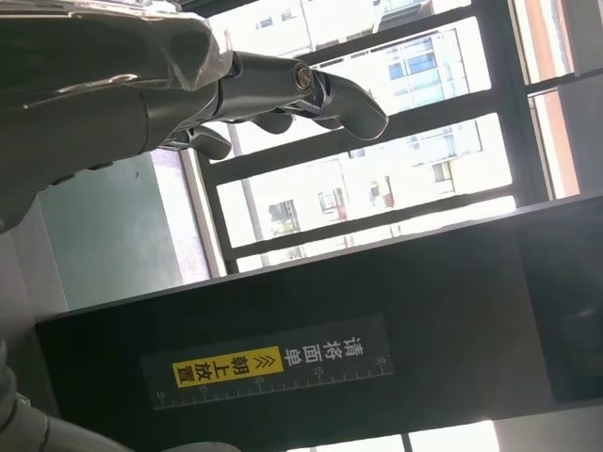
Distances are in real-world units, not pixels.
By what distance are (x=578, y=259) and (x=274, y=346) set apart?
0.237 metres

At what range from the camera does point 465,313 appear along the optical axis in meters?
0.313

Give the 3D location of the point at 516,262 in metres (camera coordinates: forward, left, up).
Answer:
(0.306, -0.159, -0.027)

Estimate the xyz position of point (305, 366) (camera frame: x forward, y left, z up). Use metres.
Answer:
(0.330, -0.003, -0.115)

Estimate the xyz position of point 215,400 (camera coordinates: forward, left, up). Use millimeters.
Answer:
(342, 74, -150)

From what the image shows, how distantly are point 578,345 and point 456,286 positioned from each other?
0.097m

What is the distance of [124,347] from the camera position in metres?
0.351

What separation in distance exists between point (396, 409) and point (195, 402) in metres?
0.168

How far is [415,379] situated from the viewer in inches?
12.62

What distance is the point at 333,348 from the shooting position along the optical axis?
0.327m

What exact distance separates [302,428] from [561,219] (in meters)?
0.256

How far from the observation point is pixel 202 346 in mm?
341

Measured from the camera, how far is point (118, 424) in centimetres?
35.5

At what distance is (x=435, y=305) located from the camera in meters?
0.315

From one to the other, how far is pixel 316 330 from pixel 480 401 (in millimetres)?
136

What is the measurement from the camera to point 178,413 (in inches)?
13.68

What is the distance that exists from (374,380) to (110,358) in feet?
0.759

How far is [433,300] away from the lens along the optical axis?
315mm
